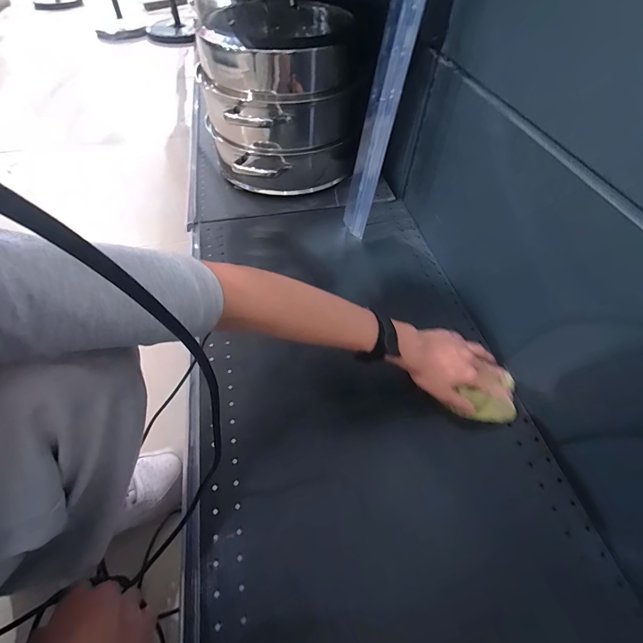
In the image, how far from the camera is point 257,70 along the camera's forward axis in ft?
2.343

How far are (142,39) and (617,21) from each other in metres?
2.555

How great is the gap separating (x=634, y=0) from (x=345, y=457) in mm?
713

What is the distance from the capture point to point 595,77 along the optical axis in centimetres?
52.0

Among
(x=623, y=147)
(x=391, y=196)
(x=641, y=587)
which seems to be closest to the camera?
(x=641, y=587)

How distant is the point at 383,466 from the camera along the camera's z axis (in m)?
0.464

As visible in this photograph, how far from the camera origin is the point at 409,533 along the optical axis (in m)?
0.425

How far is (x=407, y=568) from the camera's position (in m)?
0.410

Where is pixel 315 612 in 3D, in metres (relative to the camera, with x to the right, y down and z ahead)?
(-0.007, 0.296, 0.383)

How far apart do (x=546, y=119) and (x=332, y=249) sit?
0.425 metres

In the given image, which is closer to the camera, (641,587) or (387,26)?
(641,587)

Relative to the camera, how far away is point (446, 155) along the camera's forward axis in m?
0.619

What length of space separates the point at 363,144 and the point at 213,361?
1.490 ft

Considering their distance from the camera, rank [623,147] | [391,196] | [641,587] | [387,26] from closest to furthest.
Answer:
[641,587] → [387,26] → [623,147] → [391,196]

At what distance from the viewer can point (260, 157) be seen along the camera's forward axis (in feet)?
2.333

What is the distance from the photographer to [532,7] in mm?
448

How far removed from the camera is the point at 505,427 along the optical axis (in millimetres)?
492

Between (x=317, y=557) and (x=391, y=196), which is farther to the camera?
(x=391, y=196)

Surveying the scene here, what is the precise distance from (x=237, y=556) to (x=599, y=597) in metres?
0.397

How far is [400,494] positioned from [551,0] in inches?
26.44

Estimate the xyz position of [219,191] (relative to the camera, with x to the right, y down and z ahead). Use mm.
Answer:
(-239, -307, 788)

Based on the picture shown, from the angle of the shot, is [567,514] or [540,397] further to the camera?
[540,397]

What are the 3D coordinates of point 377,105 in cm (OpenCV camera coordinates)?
(9.1, -35.7, 54.9)
